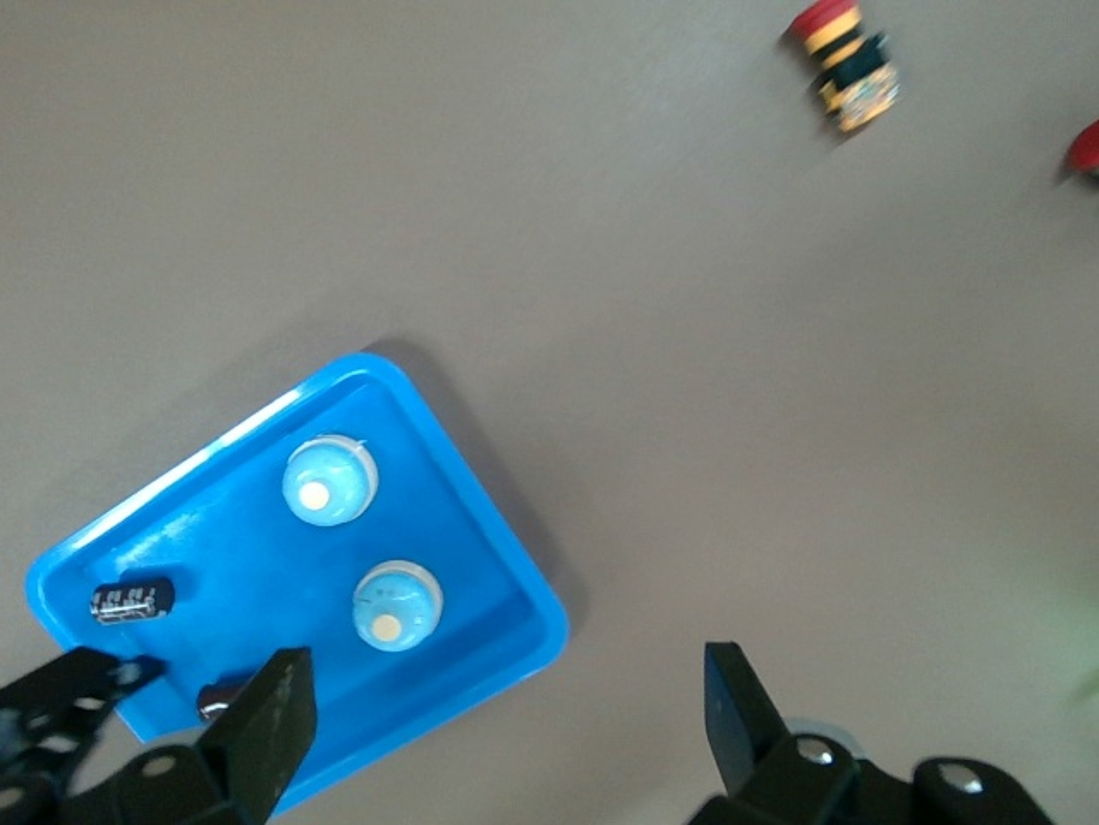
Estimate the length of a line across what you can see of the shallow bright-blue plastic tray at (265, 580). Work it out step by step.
Actual size ≈ 25.5 cm
Edge pixels: (196, 456), (392, 751)
Size in the image = sqrt((392 - 196)^2 + (751 - 456)^2) = 354 px
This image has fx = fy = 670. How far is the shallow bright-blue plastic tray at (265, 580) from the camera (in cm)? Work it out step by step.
Distance = focal length * actual size / size in the image = 670 * 25.5 / 354 = 48.3 cm
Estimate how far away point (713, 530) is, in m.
0.489
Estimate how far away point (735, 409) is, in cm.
47.1
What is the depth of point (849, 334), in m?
0.458
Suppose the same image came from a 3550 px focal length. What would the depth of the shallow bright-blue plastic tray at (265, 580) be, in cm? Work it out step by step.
Distance = focal length * actual size / size in the image = 3550 * 25.5 / 354 = 255.7 cm
